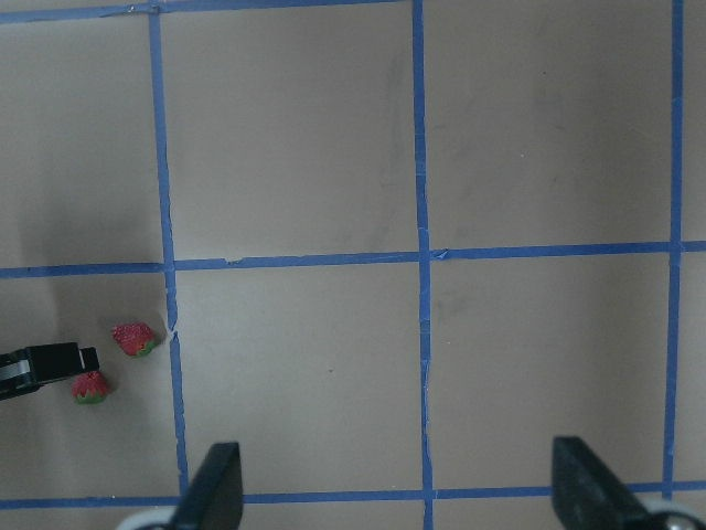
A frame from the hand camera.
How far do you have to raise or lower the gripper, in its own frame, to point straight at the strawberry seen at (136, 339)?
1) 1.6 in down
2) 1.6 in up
1)
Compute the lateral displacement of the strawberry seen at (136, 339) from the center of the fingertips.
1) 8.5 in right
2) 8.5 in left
2)
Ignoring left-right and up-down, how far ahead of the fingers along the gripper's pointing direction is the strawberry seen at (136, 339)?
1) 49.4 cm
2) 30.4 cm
2)
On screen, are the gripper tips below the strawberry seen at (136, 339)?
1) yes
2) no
1)
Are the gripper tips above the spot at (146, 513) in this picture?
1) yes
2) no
1)
